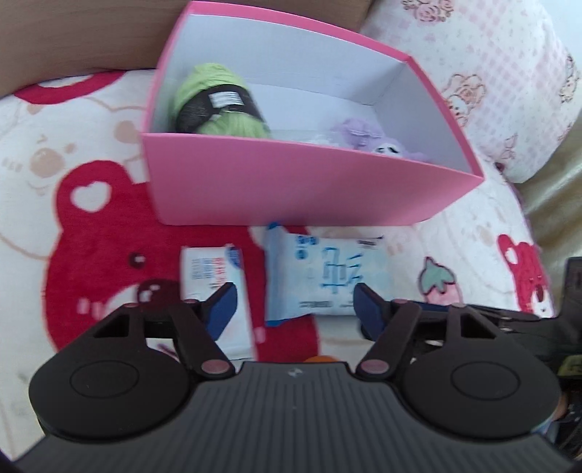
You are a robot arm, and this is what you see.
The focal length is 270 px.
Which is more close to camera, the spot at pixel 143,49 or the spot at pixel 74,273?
The closer one is the spot at pixel 74,273.

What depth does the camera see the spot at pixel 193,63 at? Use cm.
Approximately 26.9 cm.

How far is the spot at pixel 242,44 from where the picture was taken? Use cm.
Depth: 25.9 cm.

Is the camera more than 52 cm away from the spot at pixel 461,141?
no

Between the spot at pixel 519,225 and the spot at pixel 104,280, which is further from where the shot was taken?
That's the spot at pixel 519,225.

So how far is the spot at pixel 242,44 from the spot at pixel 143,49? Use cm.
Close to 12.8 cm.

